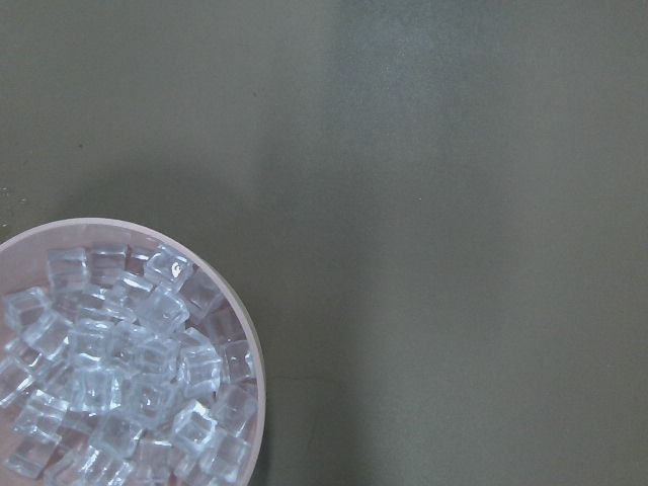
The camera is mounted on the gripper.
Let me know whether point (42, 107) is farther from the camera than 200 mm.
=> yes
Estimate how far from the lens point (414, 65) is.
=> 344 mm
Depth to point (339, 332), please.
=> 344 mm
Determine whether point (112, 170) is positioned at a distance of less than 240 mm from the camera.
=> no
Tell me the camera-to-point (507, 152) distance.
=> 336 mm
